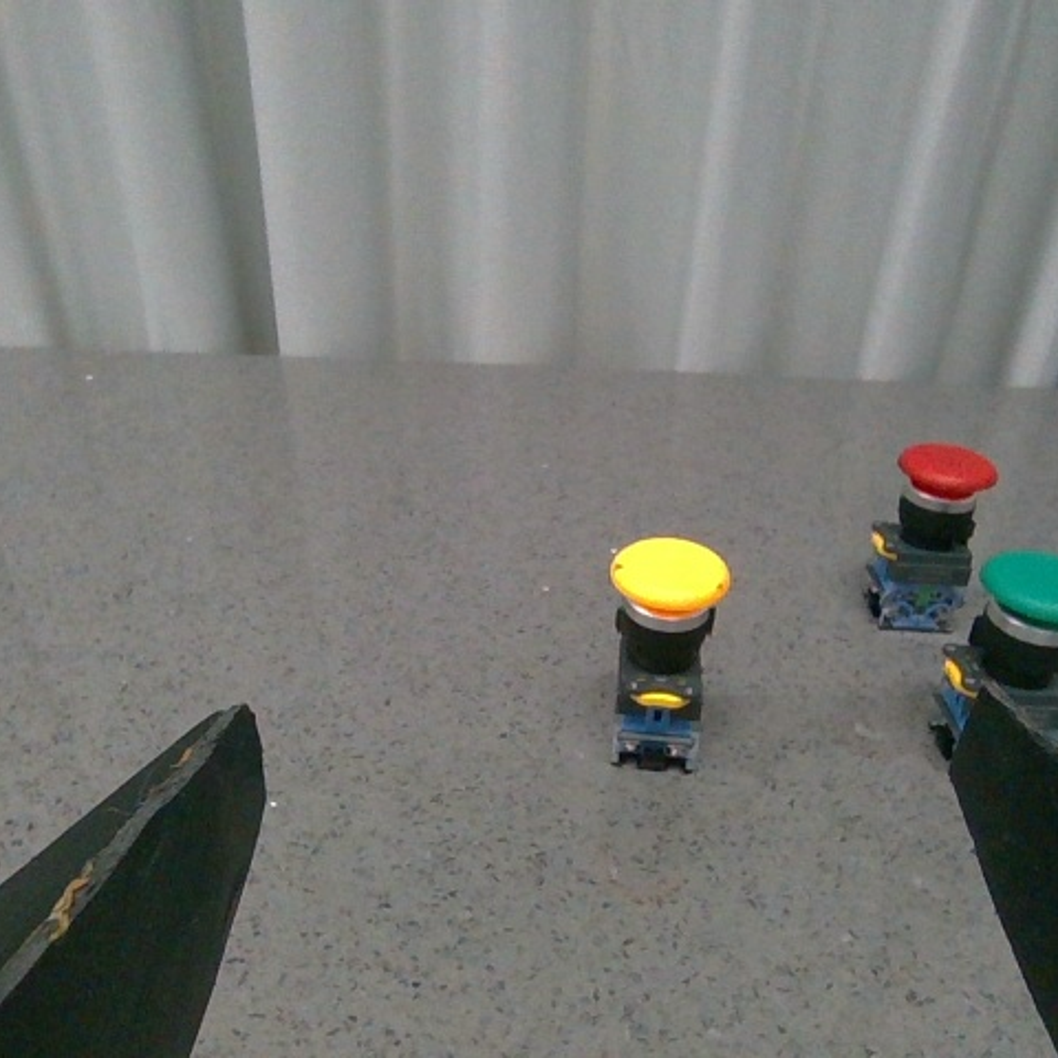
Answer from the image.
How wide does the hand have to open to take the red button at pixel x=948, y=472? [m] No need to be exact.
Somewhere near 0.04 meters.
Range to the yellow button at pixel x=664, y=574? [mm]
I'd say 284 millimeters.
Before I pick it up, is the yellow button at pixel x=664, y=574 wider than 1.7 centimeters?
yes
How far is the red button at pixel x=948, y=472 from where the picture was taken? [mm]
It's about 351 millimeters away.
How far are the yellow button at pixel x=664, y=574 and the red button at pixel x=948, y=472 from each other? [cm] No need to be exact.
15 centimeters or so.
